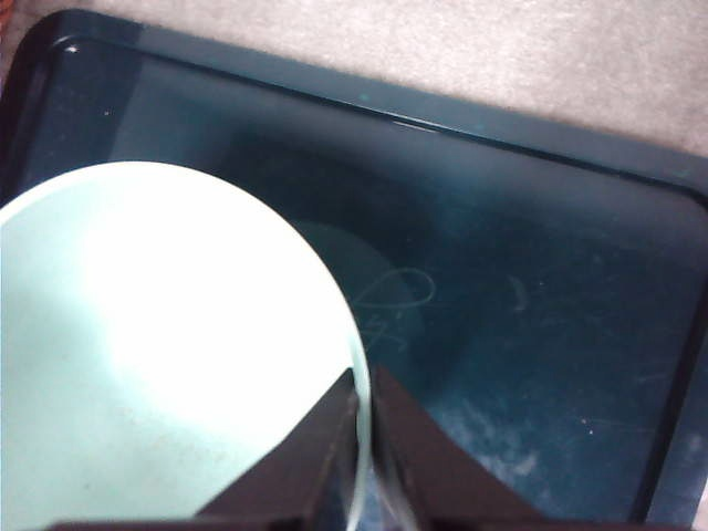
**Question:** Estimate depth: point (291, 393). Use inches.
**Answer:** ~6.1 in

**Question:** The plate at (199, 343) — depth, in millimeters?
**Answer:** ~171 mm

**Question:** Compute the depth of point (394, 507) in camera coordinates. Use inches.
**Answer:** ~3.6 in

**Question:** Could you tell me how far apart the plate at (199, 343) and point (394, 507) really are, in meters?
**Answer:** ~0.102 m

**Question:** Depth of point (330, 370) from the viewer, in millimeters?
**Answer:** ~142 mm

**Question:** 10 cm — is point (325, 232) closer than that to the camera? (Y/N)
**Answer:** N

